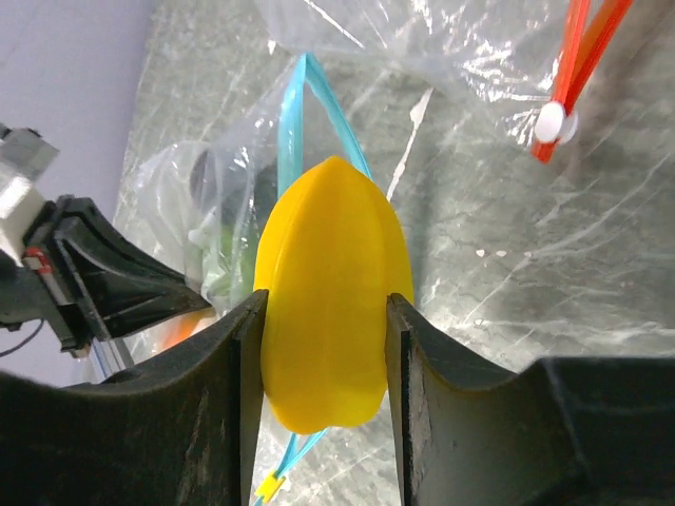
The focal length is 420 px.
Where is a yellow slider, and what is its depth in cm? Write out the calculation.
Pixel: (331, 260)
Endpoints: (322, 162), (345, 426)
Apparent span = sqrt((345 - 322)**2 + (426 - 162)**2) = 265 px
Actual span ~ 8.8 cm
Distance from the camera = focal length * actual span / apparent span = 420 * 8.8 / 265 = 13.9 cm
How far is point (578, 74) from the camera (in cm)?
15.9
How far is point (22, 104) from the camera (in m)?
0.55
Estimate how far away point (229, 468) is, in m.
0.09
